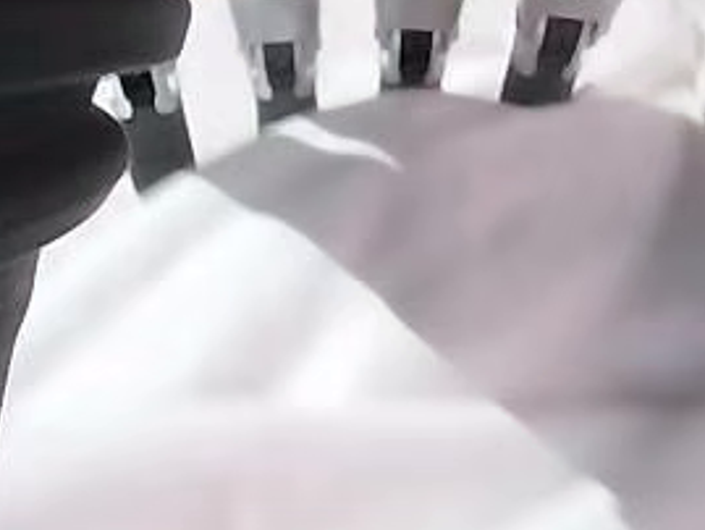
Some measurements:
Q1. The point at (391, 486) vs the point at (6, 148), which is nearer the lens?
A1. The point at (6, 148)

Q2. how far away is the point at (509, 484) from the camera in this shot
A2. 150 mm

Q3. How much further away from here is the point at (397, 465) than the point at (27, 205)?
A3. 86 mm

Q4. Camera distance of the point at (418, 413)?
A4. 157 mm

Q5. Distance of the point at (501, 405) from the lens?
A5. 157 mm

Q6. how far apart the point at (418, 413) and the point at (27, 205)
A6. 104 mm

